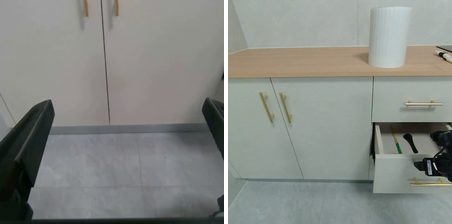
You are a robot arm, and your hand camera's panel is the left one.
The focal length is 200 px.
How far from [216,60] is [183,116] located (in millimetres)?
278

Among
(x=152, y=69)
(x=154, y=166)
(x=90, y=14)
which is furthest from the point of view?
(x=154, y=166)

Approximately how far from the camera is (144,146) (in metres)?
0.949

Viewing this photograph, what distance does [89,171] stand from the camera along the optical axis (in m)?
0.867

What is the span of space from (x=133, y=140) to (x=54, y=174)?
0.387 metres

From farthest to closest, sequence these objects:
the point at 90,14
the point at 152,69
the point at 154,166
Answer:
1. the point at 154,166
2. the point at 152,69
3. the point at 90,14

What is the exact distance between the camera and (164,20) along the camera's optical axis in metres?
0.591

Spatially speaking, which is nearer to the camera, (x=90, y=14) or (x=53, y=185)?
(x=90, y=14)

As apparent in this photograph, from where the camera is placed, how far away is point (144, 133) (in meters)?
1.001

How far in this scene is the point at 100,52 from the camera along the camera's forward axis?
0.659 m

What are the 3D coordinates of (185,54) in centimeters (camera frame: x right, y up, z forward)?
(24.1, 19.0, 66.8)

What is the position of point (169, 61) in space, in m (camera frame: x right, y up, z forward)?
(0.194, 0.169, 0.685)

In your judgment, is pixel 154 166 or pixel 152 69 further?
pixel 154 166

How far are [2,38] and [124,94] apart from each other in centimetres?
44.3

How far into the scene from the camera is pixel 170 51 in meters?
0.658

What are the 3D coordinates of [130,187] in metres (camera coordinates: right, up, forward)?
(0.074, -0.300, 0.808)

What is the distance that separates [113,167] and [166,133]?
12.58 inches

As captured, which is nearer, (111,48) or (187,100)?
(111,48)

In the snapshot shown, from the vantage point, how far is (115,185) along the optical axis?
81.5cm

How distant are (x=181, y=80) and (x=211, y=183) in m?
0.432

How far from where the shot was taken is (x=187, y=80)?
73.9 centimetres

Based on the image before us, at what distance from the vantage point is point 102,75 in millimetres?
722

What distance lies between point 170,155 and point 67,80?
549 mm
